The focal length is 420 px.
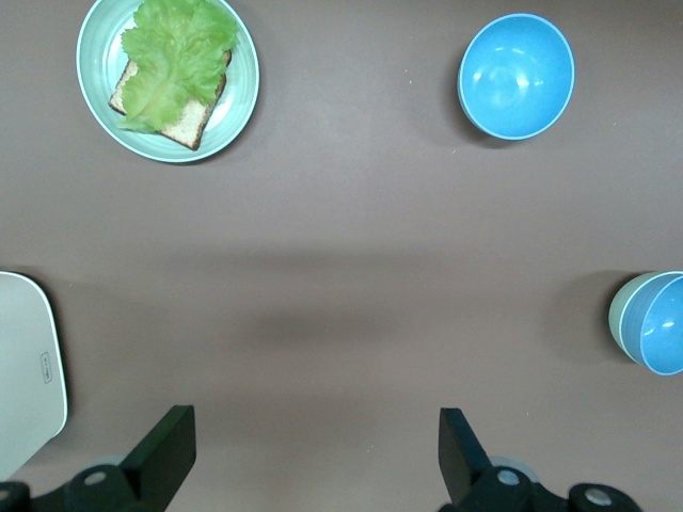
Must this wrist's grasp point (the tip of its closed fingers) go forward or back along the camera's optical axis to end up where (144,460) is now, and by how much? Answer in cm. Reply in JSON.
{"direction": "back", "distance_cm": 5.0}

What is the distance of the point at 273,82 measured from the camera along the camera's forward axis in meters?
0.492

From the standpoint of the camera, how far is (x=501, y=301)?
0.568 meters

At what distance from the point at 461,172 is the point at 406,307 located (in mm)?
192

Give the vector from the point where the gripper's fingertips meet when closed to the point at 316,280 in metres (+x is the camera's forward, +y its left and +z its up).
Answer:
(0.379, 0.027, 0.037)

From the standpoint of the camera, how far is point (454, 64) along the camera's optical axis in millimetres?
501

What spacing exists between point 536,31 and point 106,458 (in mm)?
781

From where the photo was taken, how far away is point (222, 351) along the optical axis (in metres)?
0.555

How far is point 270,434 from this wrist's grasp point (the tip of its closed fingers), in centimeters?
47.1

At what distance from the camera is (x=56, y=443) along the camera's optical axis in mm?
569

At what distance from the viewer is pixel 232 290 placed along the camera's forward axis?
1.766ft

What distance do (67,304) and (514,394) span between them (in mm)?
626

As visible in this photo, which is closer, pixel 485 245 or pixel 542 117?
pixel 542 117

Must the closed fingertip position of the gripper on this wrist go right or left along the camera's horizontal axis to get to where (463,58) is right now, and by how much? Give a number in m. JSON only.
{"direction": "right", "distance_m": 0.142}

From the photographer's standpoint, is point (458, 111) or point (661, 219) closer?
point (458, 111)

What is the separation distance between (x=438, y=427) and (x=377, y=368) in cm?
13.3

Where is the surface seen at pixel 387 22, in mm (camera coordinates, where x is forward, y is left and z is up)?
(487, -51, 282)

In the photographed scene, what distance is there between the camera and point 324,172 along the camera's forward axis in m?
0.517

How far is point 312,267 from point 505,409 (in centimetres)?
35.4

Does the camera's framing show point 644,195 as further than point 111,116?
Yes

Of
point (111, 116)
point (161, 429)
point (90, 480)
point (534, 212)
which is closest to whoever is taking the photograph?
point (90, 480)

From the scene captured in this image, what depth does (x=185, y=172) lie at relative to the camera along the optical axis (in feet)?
1.661

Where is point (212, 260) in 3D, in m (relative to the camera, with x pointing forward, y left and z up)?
(0.529, 0.169, 0.000)

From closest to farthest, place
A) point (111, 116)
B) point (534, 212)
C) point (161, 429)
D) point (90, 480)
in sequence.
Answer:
point (90, 480) → point (161, 429) → point (111, 116) → point (534, 212)

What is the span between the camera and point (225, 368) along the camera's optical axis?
56.0cm

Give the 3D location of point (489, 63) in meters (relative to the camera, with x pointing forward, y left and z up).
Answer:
(0.492, -0.173, 0.236)

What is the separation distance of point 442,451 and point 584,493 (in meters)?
0.053
